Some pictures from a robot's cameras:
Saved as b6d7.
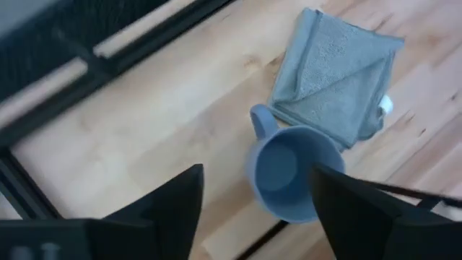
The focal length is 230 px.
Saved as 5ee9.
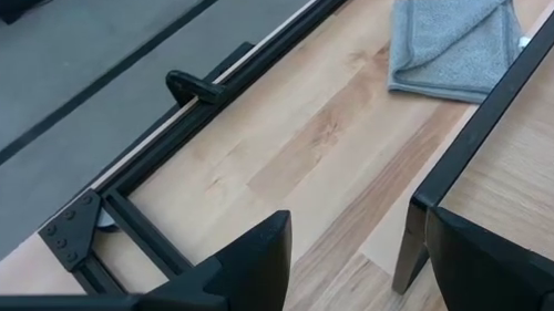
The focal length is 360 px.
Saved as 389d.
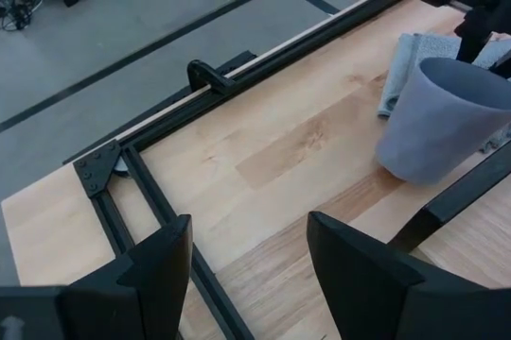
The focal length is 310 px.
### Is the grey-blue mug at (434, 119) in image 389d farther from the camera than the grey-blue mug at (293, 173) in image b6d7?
no

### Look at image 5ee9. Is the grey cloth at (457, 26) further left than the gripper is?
no

